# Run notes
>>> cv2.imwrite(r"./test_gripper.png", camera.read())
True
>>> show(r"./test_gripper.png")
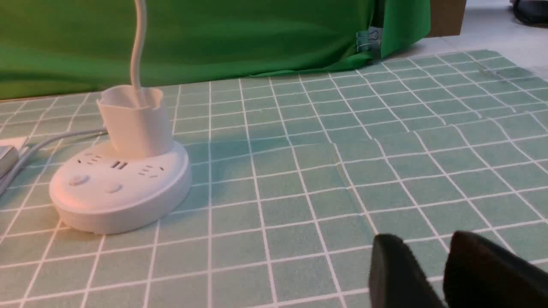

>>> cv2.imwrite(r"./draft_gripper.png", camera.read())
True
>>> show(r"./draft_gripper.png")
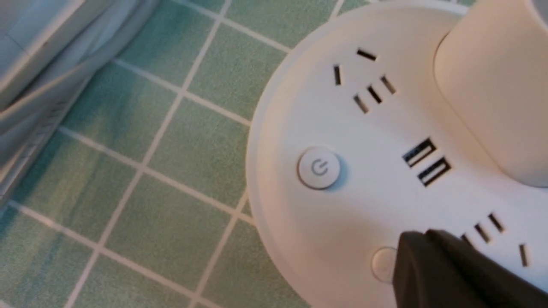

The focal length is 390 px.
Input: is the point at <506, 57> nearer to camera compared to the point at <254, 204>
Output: yes
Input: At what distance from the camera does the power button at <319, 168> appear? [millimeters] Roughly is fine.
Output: roughly 141 mm
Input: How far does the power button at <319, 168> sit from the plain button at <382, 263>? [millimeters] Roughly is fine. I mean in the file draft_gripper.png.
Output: roughly 40 mm
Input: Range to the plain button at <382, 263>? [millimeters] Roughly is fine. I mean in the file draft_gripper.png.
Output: roughly 137 mm
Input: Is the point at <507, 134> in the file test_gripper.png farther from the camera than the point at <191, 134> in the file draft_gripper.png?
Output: yes
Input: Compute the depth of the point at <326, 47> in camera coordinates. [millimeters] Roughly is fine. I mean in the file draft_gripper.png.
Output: roughly 150 mm
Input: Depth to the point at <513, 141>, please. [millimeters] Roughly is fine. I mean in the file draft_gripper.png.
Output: roughly 125 mm
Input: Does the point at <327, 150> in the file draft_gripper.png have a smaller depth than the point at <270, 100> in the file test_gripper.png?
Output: yes
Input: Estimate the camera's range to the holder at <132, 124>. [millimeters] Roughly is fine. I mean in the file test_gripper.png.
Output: roughly 381 mm
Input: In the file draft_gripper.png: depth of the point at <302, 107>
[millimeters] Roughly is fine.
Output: roughly 146 mm
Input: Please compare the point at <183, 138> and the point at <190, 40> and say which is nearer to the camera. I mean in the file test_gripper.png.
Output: the point at <183, 138>
